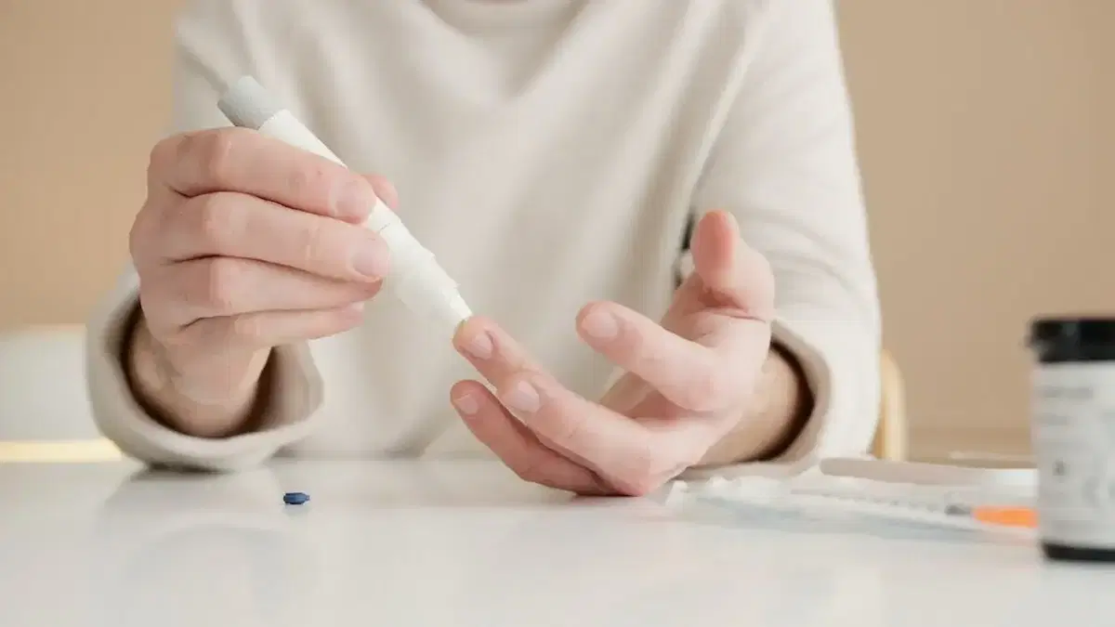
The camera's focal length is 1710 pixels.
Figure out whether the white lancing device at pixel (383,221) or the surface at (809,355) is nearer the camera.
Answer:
the white lancing device at pixel (383,221)
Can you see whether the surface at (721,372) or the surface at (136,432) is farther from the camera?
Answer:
the surface at (136,432)
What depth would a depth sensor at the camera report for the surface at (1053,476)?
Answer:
approx. 15.5 inches
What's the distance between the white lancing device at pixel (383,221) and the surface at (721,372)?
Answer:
approx. 4.4 inches
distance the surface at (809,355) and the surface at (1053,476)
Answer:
approx. 8.5 inches
